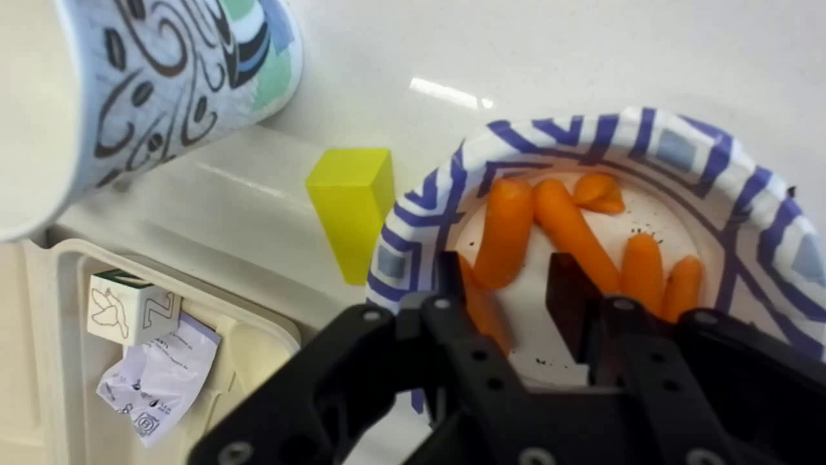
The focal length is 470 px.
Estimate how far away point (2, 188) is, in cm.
10.9
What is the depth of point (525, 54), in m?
0.172
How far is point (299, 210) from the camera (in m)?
0.223
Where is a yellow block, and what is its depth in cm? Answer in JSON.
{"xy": [351, 214], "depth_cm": 19.1}
